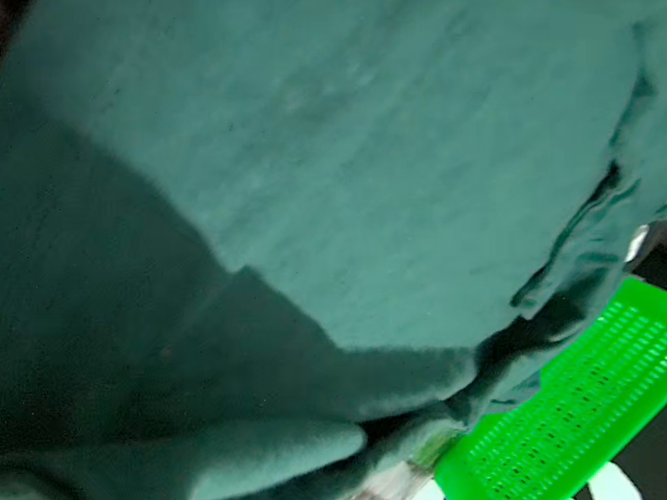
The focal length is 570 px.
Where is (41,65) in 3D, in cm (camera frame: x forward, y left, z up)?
(6.5, 3.7, 2.2)

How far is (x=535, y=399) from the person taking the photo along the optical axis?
75.2 centimetres

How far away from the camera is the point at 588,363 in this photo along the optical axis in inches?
29.59

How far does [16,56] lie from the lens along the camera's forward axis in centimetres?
6.2

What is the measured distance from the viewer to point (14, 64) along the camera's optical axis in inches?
2.46

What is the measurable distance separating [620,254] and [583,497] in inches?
23.64

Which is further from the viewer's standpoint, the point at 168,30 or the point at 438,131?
the point at 438,131

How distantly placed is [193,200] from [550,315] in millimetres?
389

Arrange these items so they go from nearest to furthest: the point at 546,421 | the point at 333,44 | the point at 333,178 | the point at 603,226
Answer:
the point at 333,44
the point at 333,178
the point at 603,226
the point at 546,421

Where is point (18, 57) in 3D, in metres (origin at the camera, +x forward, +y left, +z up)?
(0.062, 0.038, 0.023)

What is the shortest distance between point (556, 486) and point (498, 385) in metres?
0.331

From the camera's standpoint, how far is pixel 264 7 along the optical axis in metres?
0.080

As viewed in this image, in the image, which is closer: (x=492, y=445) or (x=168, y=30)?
(x=168, y=30)

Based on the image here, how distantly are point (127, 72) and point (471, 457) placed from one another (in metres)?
0.747

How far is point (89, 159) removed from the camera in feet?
0.258

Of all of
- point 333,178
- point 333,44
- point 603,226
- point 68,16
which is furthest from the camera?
point 603,226

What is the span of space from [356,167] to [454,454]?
698 mm

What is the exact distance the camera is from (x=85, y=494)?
8.3cm

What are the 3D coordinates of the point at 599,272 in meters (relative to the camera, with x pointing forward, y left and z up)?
(0.435, -0.154, -0.011)

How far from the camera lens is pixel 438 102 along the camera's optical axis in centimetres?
12.9

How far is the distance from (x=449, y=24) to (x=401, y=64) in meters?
0.011

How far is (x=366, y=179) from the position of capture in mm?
130

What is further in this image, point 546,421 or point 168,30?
point 546,421
